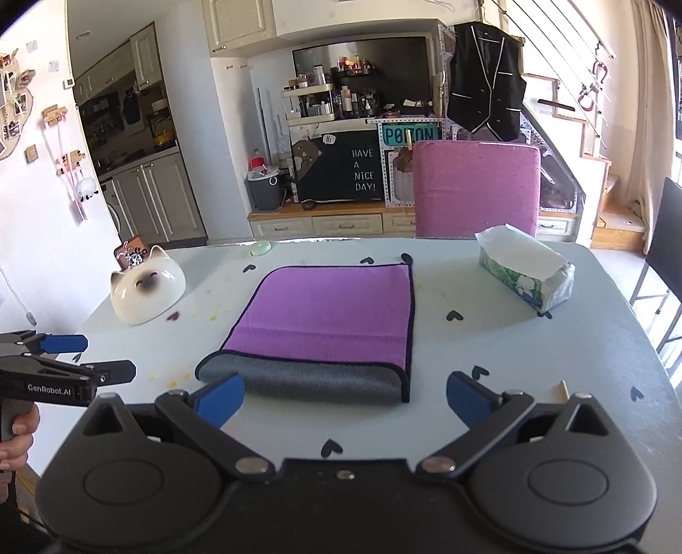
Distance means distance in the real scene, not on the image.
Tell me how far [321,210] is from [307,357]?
186.1 centimetres

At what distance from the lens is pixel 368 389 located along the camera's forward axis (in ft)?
1.230

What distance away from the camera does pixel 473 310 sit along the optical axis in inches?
19.25

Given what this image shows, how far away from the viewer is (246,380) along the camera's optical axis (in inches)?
16.03

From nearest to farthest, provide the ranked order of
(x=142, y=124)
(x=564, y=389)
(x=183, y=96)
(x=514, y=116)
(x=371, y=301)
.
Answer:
(x=564, y=389) < (x=371, y=301) < (x=514, y=116) < (x=183, y=96) < (x=142, y=124)

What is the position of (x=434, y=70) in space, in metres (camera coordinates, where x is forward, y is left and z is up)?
(1.795, -0.623, 1.620)

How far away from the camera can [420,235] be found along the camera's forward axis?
1.835 meters

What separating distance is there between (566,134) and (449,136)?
80.9cm

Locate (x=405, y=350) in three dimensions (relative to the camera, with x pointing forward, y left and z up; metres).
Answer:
(0.439, -0.081, -0.077)

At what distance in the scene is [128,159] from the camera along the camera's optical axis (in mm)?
2211

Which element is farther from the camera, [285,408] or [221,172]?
[221,172]

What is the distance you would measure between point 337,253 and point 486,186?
4.353 feet

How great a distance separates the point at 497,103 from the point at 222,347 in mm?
1838

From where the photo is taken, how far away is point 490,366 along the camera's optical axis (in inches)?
15.70

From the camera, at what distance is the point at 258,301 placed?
22.44 inches

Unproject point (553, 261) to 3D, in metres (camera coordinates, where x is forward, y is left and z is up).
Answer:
(0.427, -0.329, 0.055)

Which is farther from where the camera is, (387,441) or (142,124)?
(142,124)

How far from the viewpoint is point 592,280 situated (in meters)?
0.500

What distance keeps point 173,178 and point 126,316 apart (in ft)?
6.890

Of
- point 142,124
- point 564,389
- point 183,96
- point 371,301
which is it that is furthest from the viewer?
point 142,124

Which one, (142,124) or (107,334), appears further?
(142,124)

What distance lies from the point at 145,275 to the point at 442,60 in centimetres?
181.1

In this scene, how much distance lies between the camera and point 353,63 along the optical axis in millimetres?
1564
